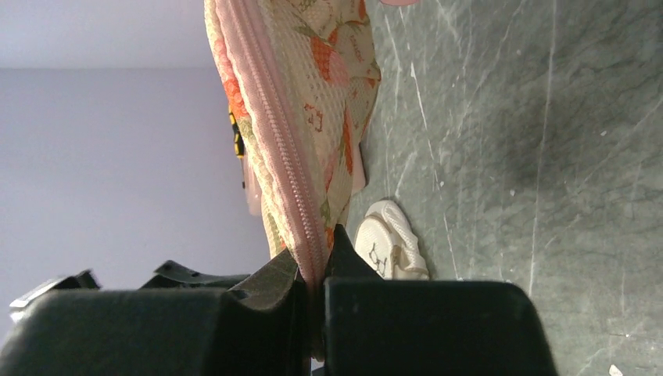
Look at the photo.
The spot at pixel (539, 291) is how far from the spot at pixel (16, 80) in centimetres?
Approximately 110.0 cm
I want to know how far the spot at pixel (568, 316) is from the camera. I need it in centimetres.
Approximately 28.8 cm
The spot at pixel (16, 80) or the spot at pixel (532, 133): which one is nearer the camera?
The spot at pixel (532, 133)
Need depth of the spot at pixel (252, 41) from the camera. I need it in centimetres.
Approximately 8.3 cm
